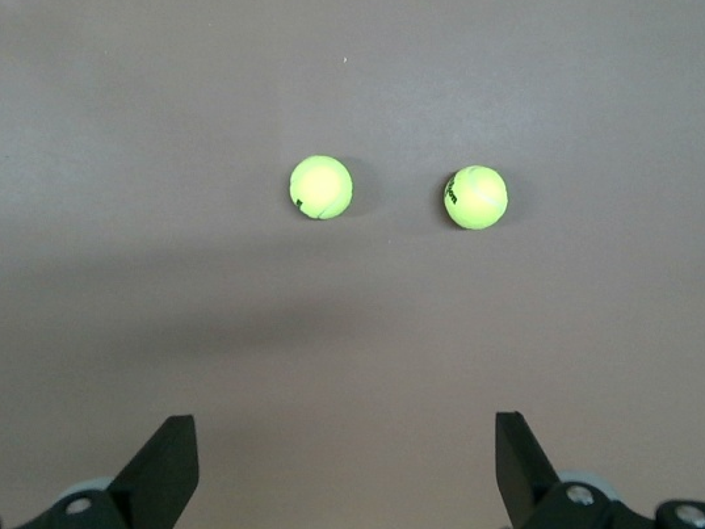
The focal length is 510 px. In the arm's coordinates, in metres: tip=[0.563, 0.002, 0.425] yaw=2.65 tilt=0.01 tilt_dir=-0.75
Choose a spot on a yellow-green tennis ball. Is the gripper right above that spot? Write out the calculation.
Yellow-green tennis ball: at (319, 183)
Where the gripper would land: (369, 246)
Offset right in the picture ≈ -0.049 m
Offset up in the picture ≈ 0.074 m
Picture right, in the arm's axes = (cos(yaw), sin(yaw)) = (cos(2.65), sin(2.65)) = (-0.882, 0.472)
Picture up, in the arm's axes = (-sin(yaw), cos(yaw)) = (-0.472, -0.882)
Move = offset right × picture right + offset up × picture up = -0.049 × (-0.882, 0.472) + 0.074 × (-0.472, -0.882) = (0.008, -0.088) m
Goal = tip + move = (0.563, 0.002) + (0.008, -0.088) = (0.571, -0.086) m
Distance to move = √(0.008² + (-0.088)²) = 0.088 m
Lined up (within 0.02 m)? 0.088 ≥ 0.02, so no
